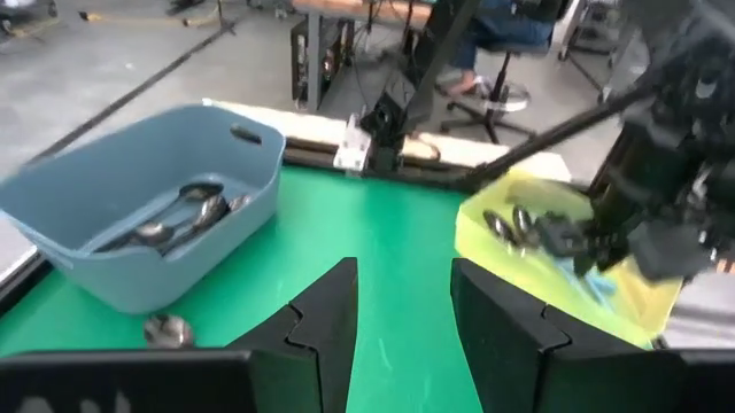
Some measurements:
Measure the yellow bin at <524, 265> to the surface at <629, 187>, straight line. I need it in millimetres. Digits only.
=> 145
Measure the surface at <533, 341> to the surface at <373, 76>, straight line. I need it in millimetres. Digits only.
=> 2628
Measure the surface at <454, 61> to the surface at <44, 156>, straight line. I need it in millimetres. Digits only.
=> 2285
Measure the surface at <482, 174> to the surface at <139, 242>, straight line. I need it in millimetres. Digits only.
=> 493
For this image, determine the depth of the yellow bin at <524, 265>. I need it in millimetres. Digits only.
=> 444
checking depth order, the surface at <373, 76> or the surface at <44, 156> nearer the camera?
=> surface at <44, 156>
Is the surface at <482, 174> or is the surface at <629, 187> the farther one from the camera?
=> surface at <482, 174>
